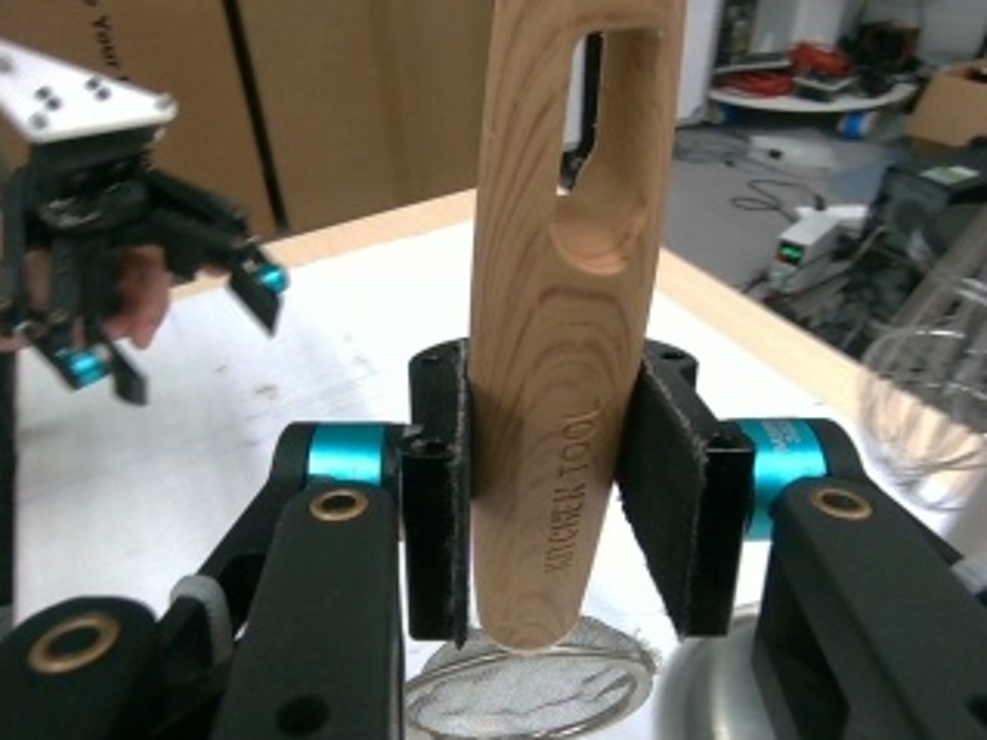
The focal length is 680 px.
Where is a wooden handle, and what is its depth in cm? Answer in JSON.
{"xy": [564, 264], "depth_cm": 7.9}
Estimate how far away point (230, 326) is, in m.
0.584
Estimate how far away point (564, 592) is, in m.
0.119
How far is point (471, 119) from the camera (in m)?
2.167
